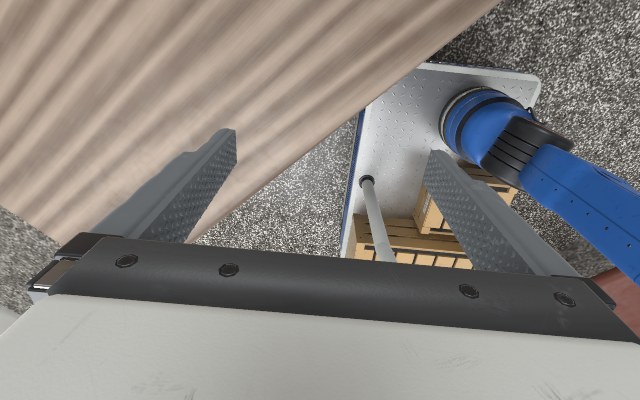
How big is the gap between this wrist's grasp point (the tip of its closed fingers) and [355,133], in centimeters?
105.8

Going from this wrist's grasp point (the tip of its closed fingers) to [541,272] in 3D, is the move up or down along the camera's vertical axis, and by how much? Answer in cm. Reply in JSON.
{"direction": "down", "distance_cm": 5.4}

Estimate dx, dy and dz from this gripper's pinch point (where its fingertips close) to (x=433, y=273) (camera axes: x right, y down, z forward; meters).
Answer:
(0.021, 0.049, -0.127)

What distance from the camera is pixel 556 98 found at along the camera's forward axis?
122.1 centimetres

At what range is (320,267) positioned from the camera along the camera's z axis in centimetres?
7.6

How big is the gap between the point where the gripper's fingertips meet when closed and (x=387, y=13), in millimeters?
363

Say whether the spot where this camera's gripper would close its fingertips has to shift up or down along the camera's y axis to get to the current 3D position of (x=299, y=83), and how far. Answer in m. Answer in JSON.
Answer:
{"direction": "up", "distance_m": 0.164}

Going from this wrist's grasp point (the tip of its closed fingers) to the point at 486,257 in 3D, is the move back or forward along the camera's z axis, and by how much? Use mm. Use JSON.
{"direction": "back", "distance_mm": 78}

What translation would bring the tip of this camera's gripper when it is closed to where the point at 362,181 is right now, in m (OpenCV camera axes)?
(0.146, -0.038, 0.899)

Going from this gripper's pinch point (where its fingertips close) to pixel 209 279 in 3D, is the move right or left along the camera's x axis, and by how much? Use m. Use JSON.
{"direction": "left", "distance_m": 0.033}

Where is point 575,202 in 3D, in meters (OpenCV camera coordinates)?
(0.412, 0.004, 0.490)

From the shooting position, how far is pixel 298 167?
1.398 metres

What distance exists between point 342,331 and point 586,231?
0.554 meters

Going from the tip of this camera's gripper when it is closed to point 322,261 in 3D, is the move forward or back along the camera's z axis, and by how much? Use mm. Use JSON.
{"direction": "back", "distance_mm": 128}

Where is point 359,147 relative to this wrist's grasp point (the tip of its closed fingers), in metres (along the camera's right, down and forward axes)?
(0.130, -0.154, 0.857)

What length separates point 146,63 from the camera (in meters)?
0.496

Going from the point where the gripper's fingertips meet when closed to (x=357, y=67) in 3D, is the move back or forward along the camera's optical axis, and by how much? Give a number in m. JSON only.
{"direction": "forward", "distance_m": 0.285}

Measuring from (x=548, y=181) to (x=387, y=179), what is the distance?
0.592m

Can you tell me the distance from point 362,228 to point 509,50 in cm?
86.7

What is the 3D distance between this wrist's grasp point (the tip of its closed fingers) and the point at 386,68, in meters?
0.353
